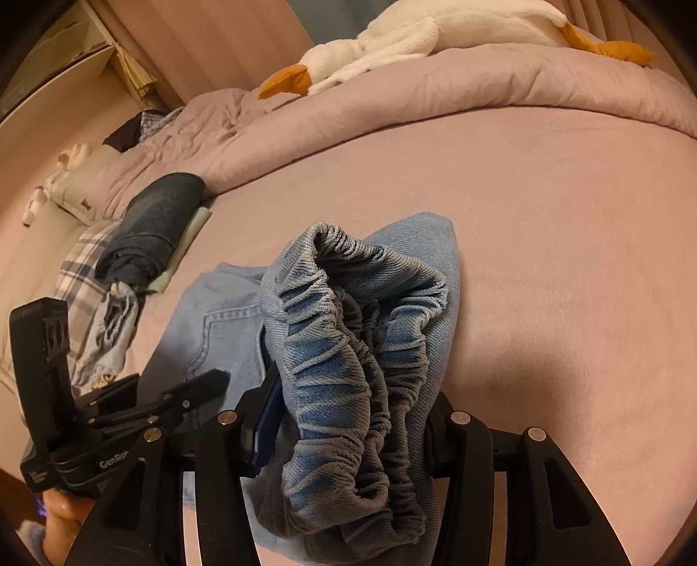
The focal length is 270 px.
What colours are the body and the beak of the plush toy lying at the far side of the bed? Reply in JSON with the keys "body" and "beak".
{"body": "white", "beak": "orange"}
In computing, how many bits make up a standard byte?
Eight bits
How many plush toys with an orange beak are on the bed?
Just one
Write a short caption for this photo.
Gripper holding light blue jeans over a bed
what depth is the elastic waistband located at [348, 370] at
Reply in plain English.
In camera coordinates, the elastic waistband located at [348, 370] has a depth of 7.7cm.
